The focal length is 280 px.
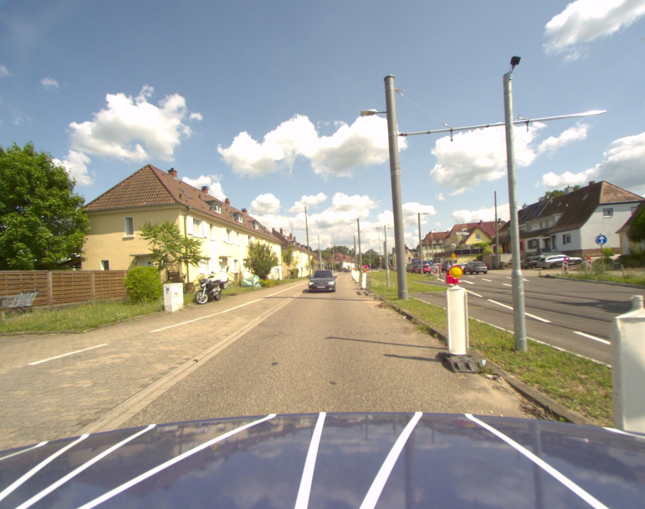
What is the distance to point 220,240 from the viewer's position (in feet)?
83.8

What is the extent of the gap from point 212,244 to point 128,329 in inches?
643

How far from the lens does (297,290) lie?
2151cm

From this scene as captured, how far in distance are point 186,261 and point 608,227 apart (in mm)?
46960

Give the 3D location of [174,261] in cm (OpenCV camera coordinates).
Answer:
(-938, 50, 1794)

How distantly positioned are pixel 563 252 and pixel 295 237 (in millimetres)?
55525

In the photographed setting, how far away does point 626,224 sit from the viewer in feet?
98.6

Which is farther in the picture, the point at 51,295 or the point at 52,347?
the point at 51,295

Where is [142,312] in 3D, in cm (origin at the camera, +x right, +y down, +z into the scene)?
(-682, 222, 1062)

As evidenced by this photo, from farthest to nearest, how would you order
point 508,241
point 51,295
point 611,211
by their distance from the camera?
1. point 508,241
2. point 611,211
3. point 51,295

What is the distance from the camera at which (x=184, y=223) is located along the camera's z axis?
20245mm

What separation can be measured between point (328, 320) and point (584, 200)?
46491mm

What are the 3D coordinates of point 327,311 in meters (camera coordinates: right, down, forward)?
(0.17, 2.15, 10.56)

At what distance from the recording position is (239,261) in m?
29.4

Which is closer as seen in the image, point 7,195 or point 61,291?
point 61,291

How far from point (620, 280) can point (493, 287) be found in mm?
5748

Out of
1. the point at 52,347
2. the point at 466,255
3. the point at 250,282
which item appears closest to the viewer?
the point at 52,347

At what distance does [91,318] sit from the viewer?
330 inches

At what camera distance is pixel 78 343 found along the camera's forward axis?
678cm

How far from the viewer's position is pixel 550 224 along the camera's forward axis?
42082mm

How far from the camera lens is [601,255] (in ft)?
107

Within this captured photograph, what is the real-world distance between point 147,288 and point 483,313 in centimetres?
1355

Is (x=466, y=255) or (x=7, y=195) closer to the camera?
(x=7, y=195)
